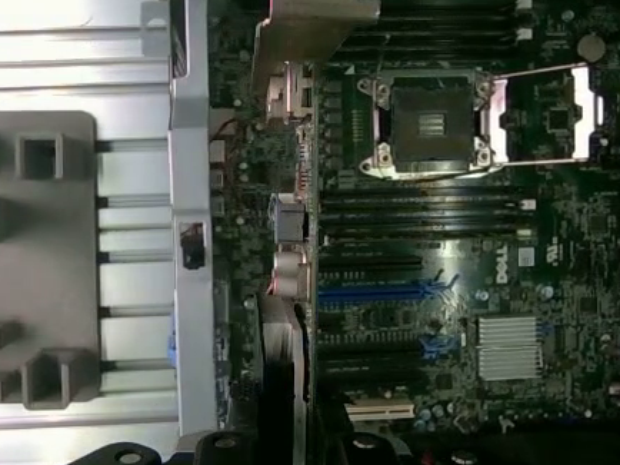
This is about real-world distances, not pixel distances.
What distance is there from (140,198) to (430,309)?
22.1 cm

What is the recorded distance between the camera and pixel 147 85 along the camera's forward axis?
391mm

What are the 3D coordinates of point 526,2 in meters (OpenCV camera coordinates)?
(0.144, -0.153, 0.384)

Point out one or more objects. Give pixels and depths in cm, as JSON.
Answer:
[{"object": "gpu", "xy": [283, 348], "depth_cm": 14.4}]

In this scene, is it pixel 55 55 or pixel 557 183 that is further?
pixel 557 183

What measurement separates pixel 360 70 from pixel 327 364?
0.205 metres

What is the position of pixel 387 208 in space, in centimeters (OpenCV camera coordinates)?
(5.3, -1.7, 39.6)

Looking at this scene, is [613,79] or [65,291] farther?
[613,79]

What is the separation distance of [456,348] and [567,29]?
0.237 metres

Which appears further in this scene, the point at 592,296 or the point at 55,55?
the point at 592,296

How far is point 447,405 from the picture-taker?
1.350 ft

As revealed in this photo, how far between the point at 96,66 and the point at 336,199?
0.638ft

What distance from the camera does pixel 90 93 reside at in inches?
15.23

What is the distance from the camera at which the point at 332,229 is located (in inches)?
15.41

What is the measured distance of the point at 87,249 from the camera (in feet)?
1.273

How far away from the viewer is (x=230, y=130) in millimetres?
353

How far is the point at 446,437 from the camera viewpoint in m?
0.406

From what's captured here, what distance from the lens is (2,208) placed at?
37.7 centimetres
